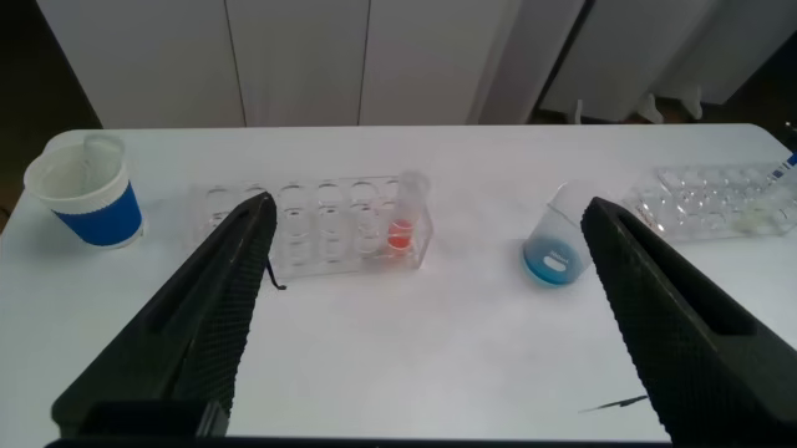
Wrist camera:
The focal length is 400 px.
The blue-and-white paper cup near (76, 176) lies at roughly 37cm from the camera.
